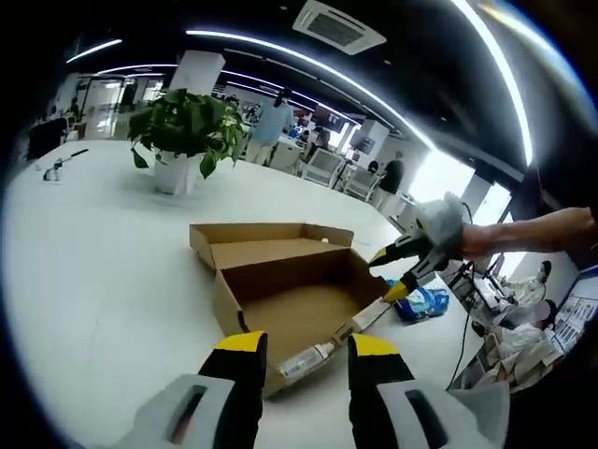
**Is it the case that pixel (152, 234) is closer to the camera than pixel (139, 249)?**
No

**Is it the case that pixel (416, 179) is closer to the camera than pixel (292, 277)?**
No

**Is it the case that pixel (450, 288) is closer to the camera than pixel (361, 332)?**
No

**How far is it from pixel (361, 332) over to pixel (139, 249)? Give it in mm.**
419 mm

**Give me the depth of pixel (289, 347). Give it in mm.**
265 mm

**Roughly how far is pixel (450, 288) from pixel (152, 234) in the actual scene? Give it in mm.**
1427 mm

